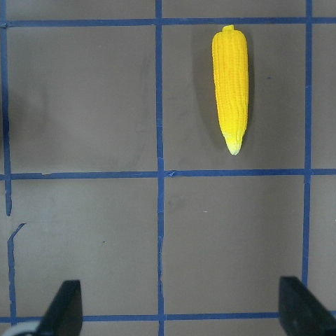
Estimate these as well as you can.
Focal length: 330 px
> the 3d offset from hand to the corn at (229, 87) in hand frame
right: 9.6 cm / up: 14.4 cm / forward: 33.1 cm
